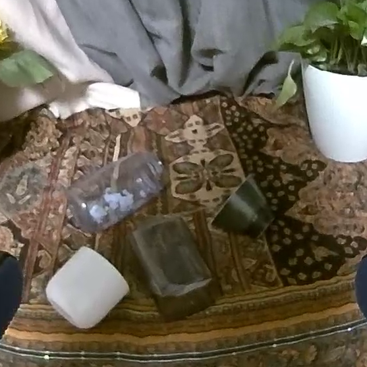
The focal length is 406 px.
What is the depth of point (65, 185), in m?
0.594
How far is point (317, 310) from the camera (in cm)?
36.7
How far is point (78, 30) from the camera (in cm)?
67.6
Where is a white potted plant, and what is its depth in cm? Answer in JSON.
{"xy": [350, 93], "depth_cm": 47.8}
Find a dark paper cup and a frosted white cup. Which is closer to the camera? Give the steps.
Dark paper cup: at (242, 208), depth ≈ 44.4 cm
Frosted white cup: at (89, 295), depth ≈ 36.2 cm
Compare the depths: 36.2 < 44.4
Closer: frosted white cup
